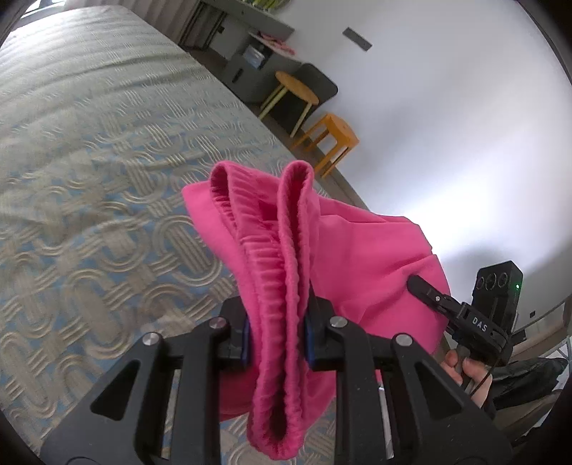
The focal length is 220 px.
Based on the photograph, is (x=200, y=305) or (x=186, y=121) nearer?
(x=200, y=305)

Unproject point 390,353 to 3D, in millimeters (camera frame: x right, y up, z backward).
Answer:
(41, -45, -63)

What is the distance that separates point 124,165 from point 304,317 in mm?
268

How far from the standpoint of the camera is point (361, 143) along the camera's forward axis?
5.184 ft

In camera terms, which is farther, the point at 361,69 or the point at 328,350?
the point at 361,69

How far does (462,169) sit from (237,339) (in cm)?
193.0

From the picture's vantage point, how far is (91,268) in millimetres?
149

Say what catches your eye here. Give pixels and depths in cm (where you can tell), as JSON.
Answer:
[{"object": "patterned bed", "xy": [89, 179], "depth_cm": 18.2}, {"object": "pink pants", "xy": [358, 258]}]

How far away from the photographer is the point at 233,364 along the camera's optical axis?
6.7 centimetres

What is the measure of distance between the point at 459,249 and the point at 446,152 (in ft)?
2.918

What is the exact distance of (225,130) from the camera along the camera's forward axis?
368 millimetres

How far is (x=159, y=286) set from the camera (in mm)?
185

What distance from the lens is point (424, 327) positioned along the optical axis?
0.599 feet

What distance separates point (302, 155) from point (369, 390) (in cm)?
179.3

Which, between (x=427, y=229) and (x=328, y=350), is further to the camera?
(x=427, y=229)

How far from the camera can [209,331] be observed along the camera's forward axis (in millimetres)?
71

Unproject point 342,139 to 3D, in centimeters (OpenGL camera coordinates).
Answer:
(44.7, 60.0, -137.0)

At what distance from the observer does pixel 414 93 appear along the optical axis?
1.167 m
